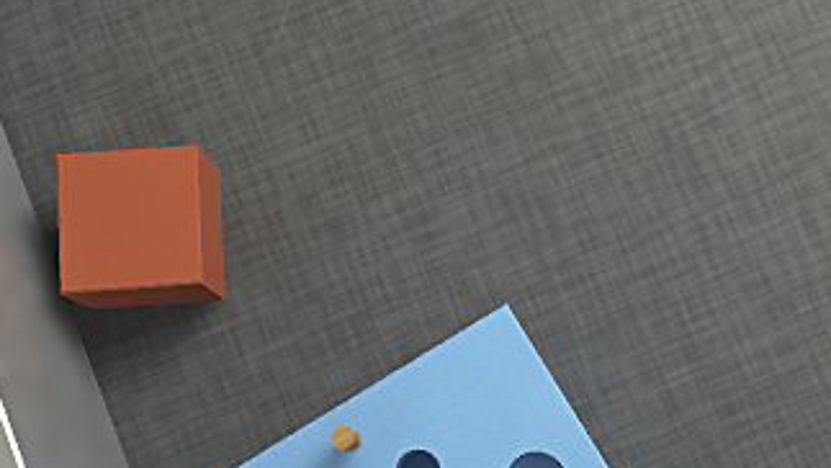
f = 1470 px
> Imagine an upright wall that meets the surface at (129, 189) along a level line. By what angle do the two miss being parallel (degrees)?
90°.
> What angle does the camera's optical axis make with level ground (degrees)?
78°.
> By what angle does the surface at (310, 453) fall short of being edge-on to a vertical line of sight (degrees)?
90°.
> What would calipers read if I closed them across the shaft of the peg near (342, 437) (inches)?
0.2 inches.
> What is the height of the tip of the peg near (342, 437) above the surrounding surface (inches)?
0.5 inches.
